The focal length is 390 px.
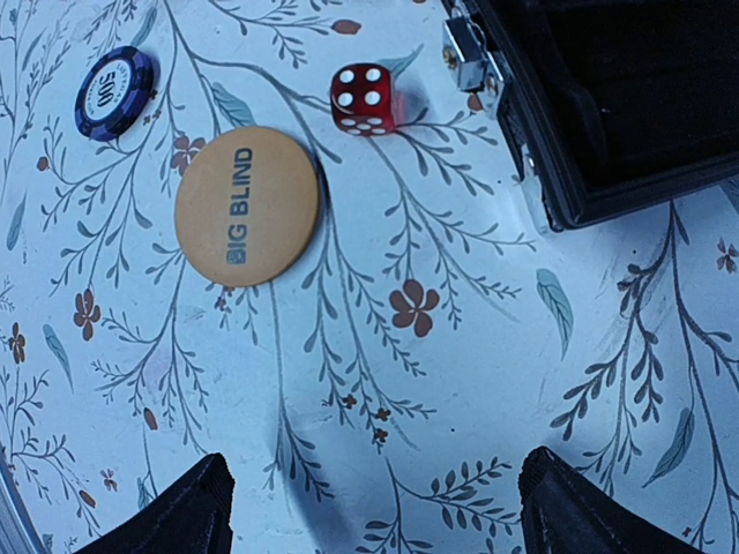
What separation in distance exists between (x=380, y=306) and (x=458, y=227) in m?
0.03

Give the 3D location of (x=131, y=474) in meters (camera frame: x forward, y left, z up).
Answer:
(0.120, 0.094, -0.078)

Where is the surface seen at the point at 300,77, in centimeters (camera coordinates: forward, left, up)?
(11.1, 2.2, 6.1)

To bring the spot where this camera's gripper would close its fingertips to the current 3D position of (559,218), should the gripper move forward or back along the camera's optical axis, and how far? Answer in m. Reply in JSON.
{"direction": "back", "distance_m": 0.020}

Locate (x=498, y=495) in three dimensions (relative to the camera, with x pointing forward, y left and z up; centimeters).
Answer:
(9.9, -3.7, -6.5)

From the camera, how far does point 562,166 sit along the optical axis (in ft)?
0.22

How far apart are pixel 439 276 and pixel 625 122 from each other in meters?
0.07

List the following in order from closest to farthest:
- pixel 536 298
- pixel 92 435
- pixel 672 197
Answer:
pixel 672 197, pixel 536 298, pixel 92 435

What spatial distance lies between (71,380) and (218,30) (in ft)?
0.49

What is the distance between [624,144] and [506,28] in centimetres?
4.2

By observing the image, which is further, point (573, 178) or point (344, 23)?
point (344, 23)

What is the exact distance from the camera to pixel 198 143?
4.60 inches

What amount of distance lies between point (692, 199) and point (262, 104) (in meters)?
0.14

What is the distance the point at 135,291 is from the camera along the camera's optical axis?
120 millimetres

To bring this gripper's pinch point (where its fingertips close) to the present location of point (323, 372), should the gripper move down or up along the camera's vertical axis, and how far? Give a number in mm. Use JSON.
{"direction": "up", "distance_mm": 25}

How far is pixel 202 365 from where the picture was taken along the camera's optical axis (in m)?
0.12

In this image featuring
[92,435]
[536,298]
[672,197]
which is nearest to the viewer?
[672,197]

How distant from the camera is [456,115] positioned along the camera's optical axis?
103mm

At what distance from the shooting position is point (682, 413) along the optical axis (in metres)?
0.09

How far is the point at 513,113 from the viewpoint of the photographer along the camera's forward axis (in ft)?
0.28

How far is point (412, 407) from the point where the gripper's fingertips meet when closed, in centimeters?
2.1

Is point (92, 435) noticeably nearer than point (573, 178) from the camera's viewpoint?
No

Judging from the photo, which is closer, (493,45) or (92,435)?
(493,45)

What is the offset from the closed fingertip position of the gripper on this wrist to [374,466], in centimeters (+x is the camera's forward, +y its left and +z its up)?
(1.2, 0.0, -0.3)

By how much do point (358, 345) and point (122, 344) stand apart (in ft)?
0.28

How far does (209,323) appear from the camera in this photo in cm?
11.4

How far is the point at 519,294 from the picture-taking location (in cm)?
10.0
